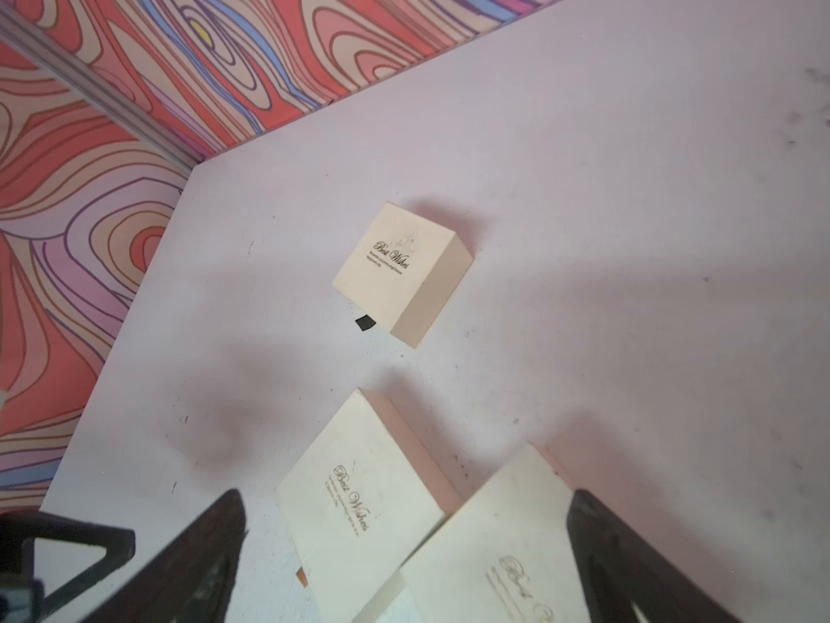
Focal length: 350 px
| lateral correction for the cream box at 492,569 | right by 3.9 centimetres |
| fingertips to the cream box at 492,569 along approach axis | 3.0 centimetres |
